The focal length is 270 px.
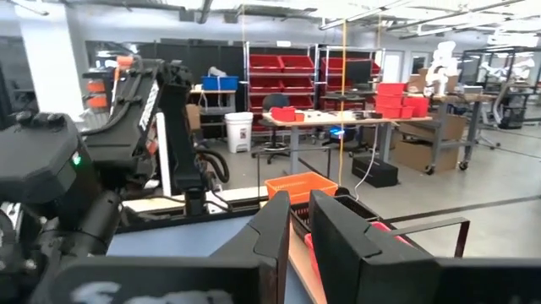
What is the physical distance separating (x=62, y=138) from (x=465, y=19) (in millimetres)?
5936

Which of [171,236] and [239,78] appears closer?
[171,236]

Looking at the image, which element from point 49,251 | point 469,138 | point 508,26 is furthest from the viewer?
point 508,26

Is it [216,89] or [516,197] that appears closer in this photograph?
[516,197]

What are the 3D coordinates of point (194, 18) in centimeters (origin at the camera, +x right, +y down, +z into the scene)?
(-125.0, -221.2, 445.4)

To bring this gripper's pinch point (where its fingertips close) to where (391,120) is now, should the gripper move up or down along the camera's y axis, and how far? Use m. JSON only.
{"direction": "up", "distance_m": 0.333}

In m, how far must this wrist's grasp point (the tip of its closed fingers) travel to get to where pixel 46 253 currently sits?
0.219

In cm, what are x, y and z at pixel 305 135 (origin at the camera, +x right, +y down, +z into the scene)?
(47.9, -24.4, 380.8)

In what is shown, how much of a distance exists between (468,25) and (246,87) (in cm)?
395.5

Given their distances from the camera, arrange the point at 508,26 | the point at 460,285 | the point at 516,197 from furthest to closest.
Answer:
the point at 508,26 > the point at 516,197 > the point at 460,285

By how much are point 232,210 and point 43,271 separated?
515mm

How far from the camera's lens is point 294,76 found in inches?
147.53

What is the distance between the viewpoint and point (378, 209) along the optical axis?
2358 millimetres

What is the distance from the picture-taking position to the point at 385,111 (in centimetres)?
265.1

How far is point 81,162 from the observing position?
0.225 m

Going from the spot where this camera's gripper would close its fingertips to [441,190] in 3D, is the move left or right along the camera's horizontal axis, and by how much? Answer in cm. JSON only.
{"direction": "right", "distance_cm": 170.5}

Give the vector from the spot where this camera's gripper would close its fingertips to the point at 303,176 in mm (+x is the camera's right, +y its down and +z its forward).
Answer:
(69, 41, 570)

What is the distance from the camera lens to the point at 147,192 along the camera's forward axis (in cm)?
243.3

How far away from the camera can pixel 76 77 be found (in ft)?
14.212

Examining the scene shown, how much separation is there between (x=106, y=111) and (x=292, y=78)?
236.8 centimetres

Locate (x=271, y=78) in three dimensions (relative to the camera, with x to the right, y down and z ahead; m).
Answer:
(0.009, -1.010, 3.685)

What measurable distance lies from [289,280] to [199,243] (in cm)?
22.1

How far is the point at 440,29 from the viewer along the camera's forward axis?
14.908ft

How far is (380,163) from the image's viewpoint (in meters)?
2.958

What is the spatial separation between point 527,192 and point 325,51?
2858 mm

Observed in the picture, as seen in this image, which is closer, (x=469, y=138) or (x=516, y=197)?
(x=516, y=197)

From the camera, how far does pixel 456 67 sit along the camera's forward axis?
284.7cm
